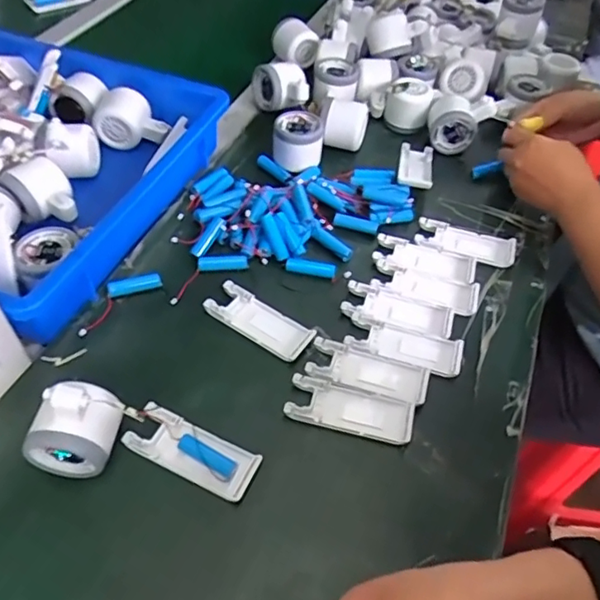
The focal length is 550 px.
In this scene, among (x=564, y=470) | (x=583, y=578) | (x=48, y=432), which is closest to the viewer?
(x=583, y=578)

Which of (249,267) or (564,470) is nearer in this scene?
(249,267)

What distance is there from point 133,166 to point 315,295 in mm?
303

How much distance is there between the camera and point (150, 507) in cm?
41.2

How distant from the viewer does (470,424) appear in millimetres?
471

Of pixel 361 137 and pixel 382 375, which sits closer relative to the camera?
pixel 382 375

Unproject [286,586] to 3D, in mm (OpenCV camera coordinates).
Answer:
(-10, 203, 389)

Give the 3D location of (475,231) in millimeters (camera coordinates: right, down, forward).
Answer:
(201, -78, 630)

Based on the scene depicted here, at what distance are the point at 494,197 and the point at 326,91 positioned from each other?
0.272m

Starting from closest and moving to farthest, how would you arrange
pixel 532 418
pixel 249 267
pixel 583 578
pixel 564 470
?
pixel 583 578
pixel 249 267
pixel 532 418
pixel 564 470

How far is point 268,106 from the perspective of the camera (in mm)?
758

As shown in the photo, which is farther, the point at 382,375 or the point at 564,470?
the point at 564,470

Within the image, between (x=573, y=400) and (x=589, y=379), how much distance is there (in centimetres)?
3.6

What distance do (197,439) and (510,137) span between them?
48.3 cm

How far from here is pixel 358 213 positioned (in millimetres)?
626

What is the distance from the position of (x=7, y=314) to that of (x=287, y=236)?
0.269 m

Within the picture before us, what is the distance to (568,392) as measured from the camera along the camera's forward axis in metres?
0.714

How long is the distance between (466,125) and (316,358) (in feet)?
1.259

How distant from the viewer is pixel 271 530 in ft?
1.332

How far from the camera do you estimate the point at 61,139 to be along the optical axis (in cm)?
58.7

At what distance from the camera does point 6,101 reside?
2.141 ft

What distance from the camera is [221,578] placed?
39.0cm

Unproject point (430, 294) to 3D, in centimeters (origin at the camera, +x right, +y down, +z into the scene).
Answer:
(13.2, -0.5, 55.8)
